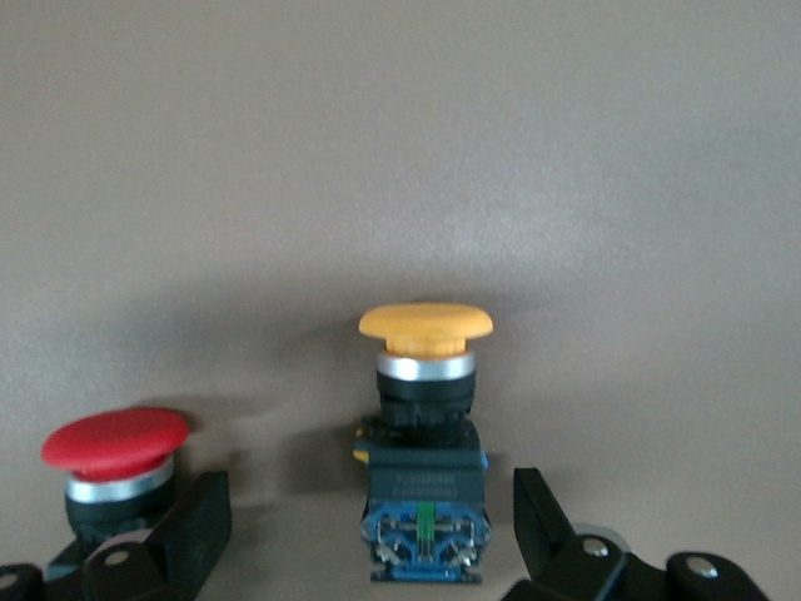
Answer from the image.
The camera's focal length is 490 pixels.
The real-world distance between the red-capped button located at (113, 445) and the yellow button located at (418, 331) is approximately 97 mm.
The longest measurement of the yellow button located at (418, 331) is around 39 mm.
